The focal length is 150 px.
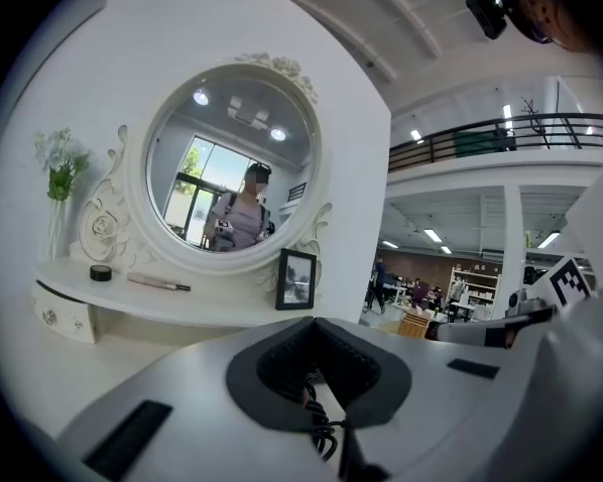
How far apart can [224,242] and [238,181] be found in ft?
0.547

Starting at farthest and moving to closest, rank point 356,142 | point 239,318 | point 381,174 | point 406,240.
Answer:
point 406,240
point 381,174
point 356,142
point 239,318

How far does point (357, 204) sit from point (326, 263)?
0.925 feet

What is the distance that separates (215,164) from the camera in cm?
34.7

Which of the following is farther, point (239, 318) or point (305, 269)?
point (305, 269)

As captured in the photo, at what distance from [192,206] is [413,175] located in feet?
10.997

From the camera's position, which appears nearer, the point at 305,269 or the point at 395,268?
the point at 305,269

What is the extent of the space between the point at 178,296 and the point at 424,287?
2845 millimetres

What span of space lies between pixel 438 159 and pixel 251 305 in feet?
12.224

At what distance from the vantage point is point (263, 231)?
16.13 inches

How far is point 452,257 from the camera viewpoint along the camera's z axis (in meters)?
4.136

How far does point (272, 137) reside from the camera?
1.360ft

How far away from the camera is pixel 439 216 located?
2.826 metres

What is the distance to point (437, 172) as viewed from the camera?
2.007 meters

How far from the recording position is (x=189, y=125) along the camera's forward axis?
0.291 metres

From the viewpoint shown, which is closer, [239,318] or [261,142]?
[239,318]

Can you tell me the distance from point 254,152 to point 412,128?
156.58 inches

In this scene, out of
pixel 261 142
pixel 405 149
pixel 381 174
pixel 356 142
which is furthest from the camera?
pixel 405 149

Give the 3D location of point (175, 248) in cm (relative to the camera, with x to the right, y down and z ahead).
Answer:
(-27.8, 1.6, 28.7)

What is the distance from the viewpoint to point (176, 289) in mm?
286

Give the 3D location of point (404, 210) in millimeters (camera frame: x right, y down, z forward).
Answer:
(2480, -758, 3180)

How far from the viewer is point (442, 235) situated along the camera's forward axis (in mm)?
3767

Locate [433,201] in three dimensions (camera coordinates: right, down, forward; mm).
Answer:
(2600, -813, 2373)
